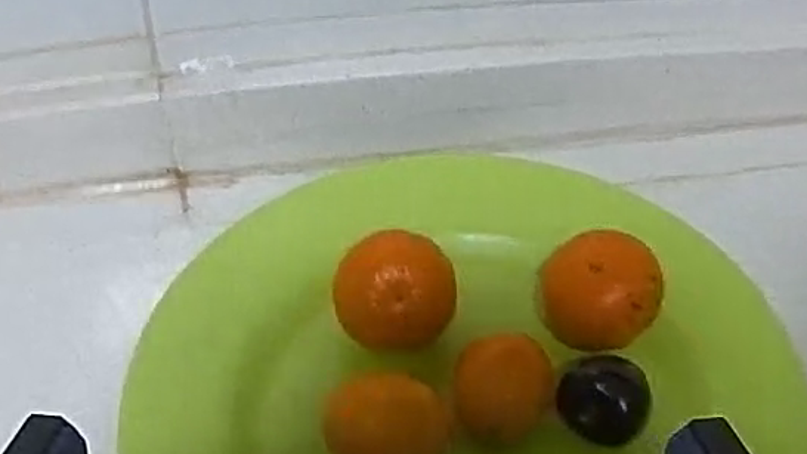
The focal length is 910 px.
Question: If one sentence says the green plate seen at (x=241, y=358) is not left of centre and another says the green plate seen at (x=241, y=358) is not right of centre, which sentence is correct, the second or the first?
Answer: the second

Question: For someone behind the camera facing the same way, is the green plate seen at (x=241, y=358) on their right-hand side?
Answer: no

